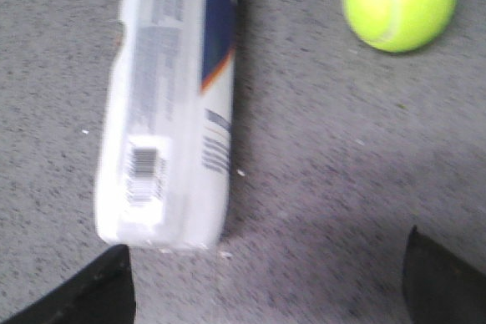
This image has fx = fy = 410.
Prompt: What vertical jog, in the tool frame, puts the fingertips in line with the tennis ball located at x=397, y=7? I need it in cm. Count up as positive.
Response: 6.8

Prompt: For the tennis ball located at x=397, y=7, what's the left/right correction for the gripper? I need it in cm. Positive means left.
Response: -7.7

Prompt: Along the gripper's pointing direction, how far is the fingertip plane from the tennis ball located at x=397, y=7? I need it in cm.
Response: 16.2

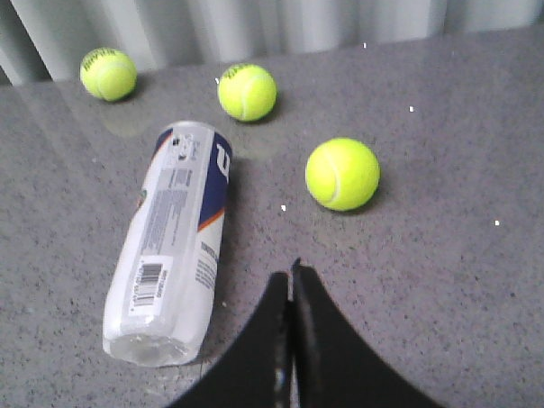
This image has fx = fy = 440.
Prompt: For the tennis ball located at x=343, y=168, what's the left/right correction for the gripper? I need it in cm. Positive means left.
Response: -4.5

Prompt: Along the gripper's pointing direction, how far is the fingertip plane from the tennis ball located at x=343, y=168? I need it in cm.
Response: 26.2

